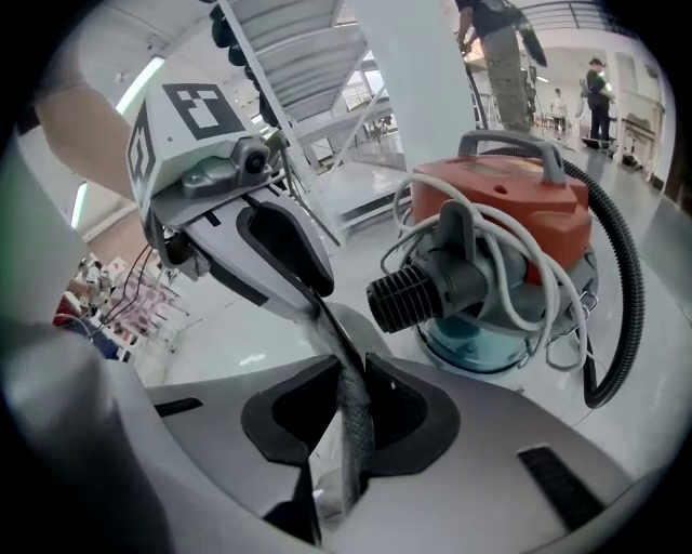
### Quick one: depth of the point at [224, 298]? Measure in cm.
Around 99.1 cm.

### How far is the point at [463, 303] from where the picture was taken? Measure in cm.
Maybe 11.3 cm.

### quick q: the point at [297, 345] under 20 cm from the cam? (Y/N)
N

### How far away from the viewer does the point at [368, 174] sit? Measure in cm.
Maybe 116.8 cm.

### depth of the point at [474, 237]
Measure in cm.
It's about 10.0 cm away.

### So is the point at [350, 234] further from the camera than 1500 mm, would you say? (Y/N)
N

